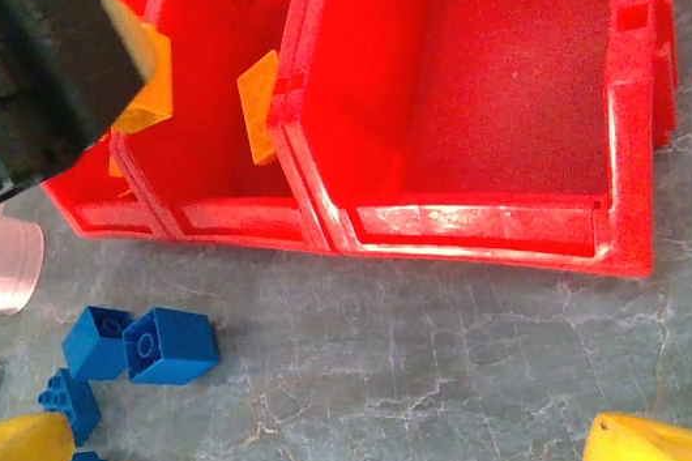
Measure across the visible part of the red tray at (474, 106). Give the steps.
Physical span ≈ 13.5 cm
Opposite edges: (280, 79), (674, 109)
Apparent span = sqrt((674 - 280)^2 + (109 - 79)^2) = 395 px
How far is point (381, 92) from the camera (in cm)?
23.2
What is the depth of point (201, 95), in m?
0.300
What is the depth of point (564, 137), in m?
0.207
